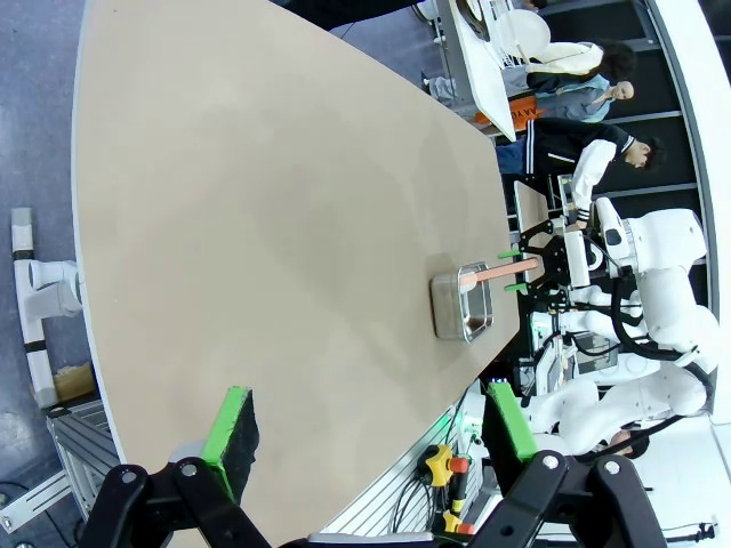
<question>Tell me the distance from the camera to point (491, 497).
a) 211 centimetres b) 126 centimetres</question>
<answer>b</answer>
<question>Roughly how far is point (300, 523) from point (378, 199) in the actual scene?
a) 119 centimetres b) 70 centimetres c) 42 centimetres</question>
<answer>c</answer>
<question>What's the depth of point (128, 153) in this frame?
a) 51 centimetres b) 26 centimetres</question>
<answer>b</answer>
